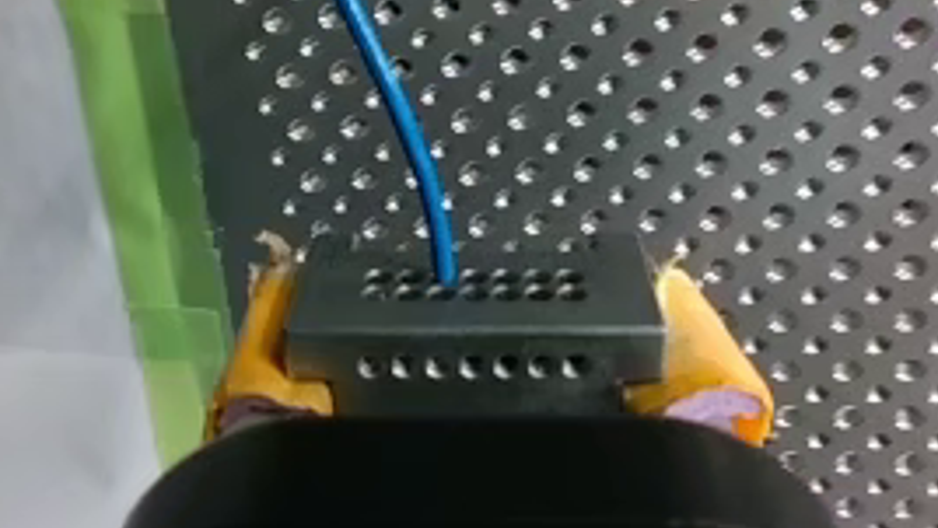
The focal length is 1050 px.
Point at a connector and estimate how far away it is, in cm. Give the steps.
Location: (474, 319)
Edge pixels: (288, 325), (663, 325)
Size in pixels = 663 - 288 = 375 px
Actual size ≈ 4.2 cm
Distance from the camera = focal length * actual size / size in pixels = 1050 * 4.2 / 375 = 11.8 cm
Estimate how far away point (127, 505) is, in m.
0.468
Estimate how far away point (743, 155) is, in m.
0.342
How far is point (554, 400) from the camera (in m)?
0.120
